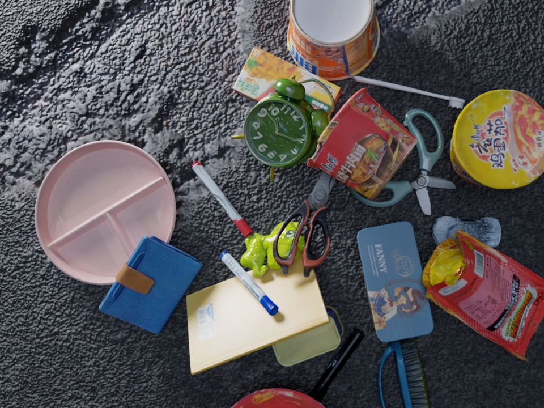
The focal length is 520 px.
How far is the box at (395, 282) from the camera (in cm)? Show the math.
Opposite edges: (383, 224), (408, 338)
Actual size ~ 17.4 cm
Apparent size = sqrt((408 - 383)**2 + (338 - 224)**2) = 117 px
Depth = focal length * actual size / apparent size = 520 * 17.4 / 117 = 77.3 cm
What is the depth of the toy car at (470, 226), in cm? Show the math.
Opposite edges: (432, 229), (501, 232)
Actual size ~ 10.6 cm
Apparent size = sqrt((501 - 432)**2 + (232 - 229)**2) = 69 px
Depth = focal length * actual size / apparent size = 520 * 10.6 / 69 = 79.9 cm
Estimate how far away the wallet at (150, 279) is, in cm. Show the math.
Opposite edges: (173, 246), (127, 322)
Actual size ~ 13.6 cm
Apparent size = sqrt((173 - 127)**2 + (322 - 246)**2) = 89 px
Depth = focal length * actual size / apparent size = 520 * 13.6 / 89 = 79.5 cm
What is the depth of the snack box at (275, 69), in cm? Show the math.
Opposite edges: (242, 67), (332, 111)
Actual size ~ 16.0 cm
Apparent size = sqrt((332 - 242)**2 + (111 - 67)**2) = 100 px
Depth = focal length * actual size / apparent size = 520 * 16.0 / 100 = 83.2 cm
